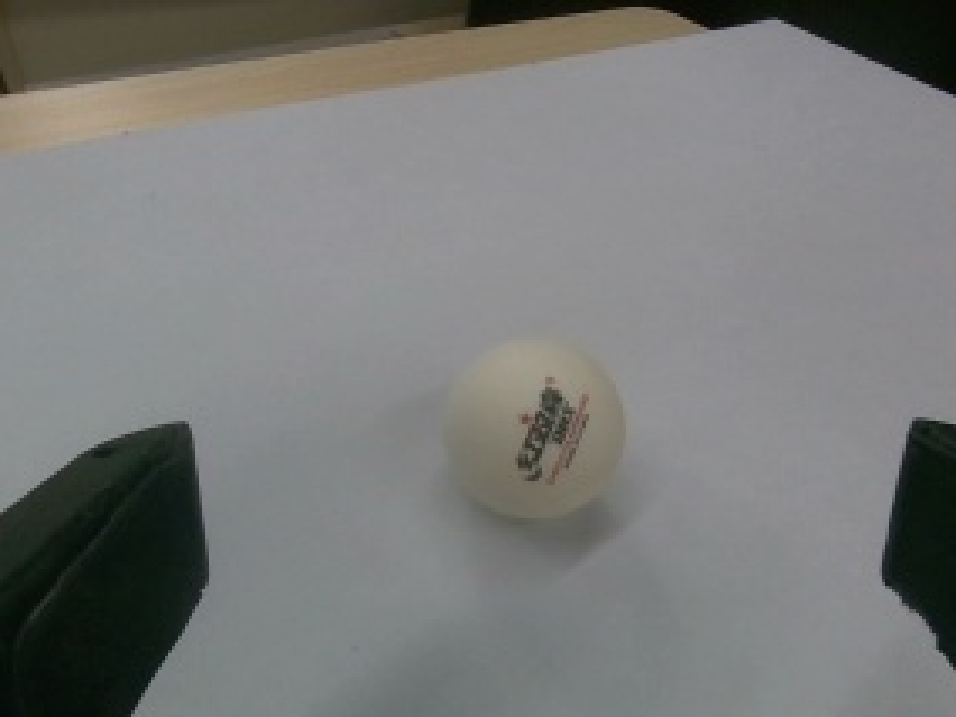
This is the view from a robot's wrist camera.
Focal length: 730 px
Input: how wide would u say the white ping-pong ball at (x=533, y=425) is
(in cm)
Output: Roughly 3.7 centimeters
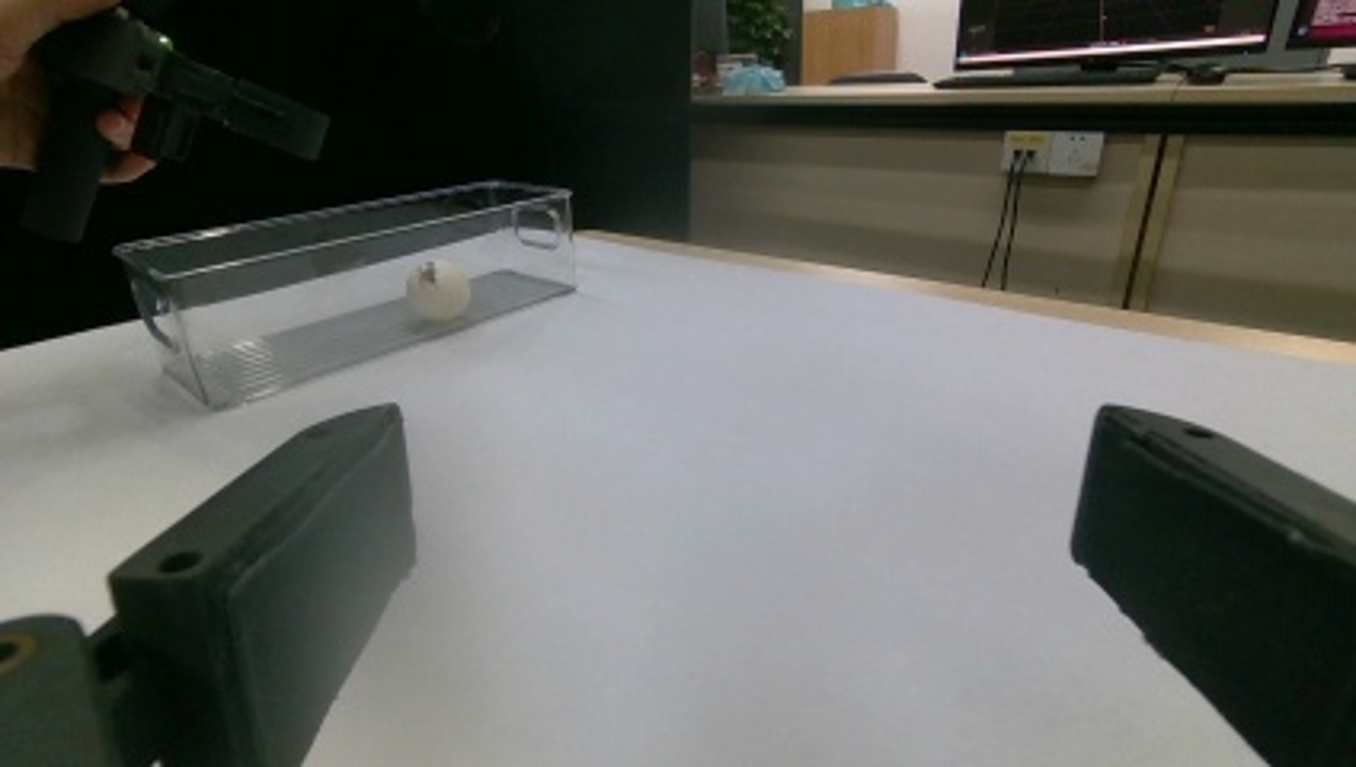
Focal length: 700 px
Input: how wide would u say the white ball at (x=436, y=286) is
(in cm)
Output: Roughly 3.8 centimeters
